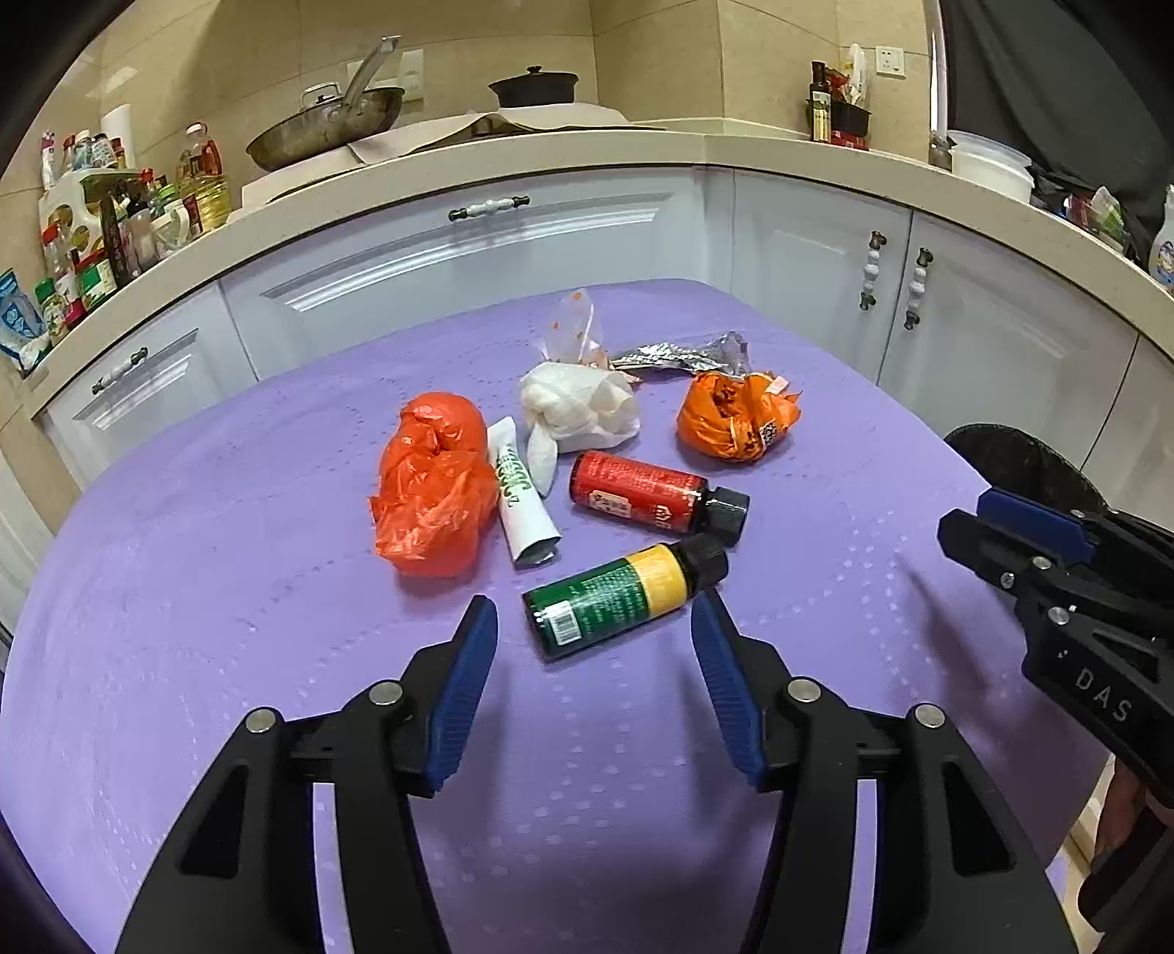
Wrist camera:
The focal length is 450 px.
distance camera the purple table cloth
6.7 inches
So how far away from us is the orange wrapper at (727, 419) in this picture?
7.6 inches
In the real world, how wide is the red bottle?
0.9 inches
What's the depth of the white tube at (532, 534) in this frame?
6.5 inches
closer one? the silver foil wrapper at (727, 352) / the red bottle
the red bottle
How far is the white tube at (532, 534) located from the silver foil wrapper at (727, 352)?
6.3 inches
